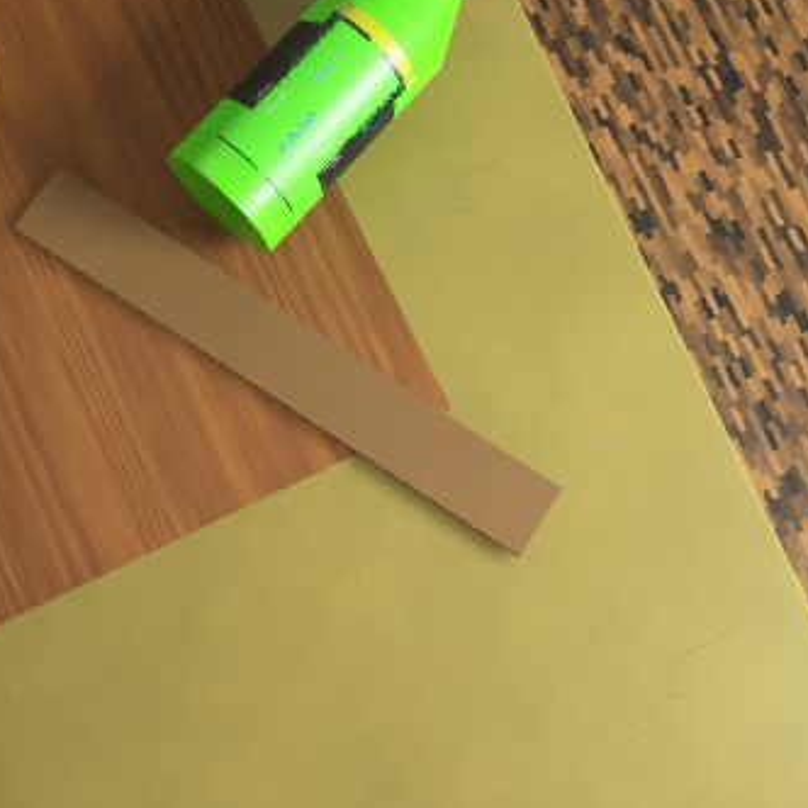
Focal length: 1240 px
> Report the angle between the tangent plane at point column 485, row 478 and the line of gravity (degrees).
Roughly 90°.
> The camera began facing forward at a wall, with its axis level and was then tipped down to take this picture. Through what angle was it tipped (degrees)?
Roughly 79°.
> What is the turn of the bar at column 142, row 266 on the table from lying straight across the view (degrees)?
Roughly 33°.
